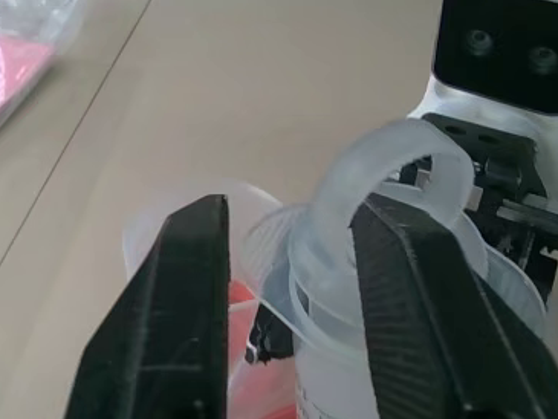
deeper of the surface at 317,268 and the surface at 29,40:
the surface at 29,40
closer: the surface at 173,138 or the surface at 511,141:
the surface at 511,141
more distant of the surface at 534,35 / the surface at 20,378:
the surface at 20,378
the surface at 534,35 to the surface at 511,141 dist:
1.3 inches
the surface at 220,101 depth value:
19.0 inches
